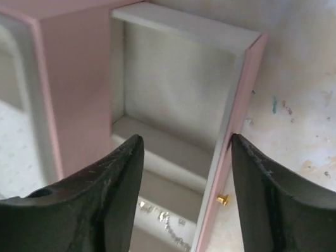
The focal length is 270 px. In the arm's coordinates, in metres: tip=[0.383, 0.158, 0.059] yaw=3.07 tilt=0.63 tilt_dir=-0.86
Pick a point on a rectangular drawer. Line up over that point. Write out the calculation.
Rectangular drawer: at (186, 19)
Where the gripper would land: (215, 110)
Offset right in the picture ~ -0.011 m
Offset up in the picture ~ 0.059 m
Picture right, in the arm's axes = (cos(yaw), sin(yaw)) = (cos(3.07), sin(3.07)) = (-0.997, 0.072)
Picture up, in the arm's axes = (-sin(yaw), cos(yaw)) = (-0.072, -0.997)
Move = offset right * picture right + offset up * picture up = -0.011 * (-0.997, 0.072) + 0.059 * (-0.072, -0.997) = (0.007, -0.060) m
New position = tip + move = (0.383, 0.158) + (0.007, -0.060) = (0.390, 0.098) m
Length of the move = sqrt(0.007**2 + (-0.060)**2) = 0.060 m
Already lined up (within 0.02 m)? 0.060 >= 0.02, so no
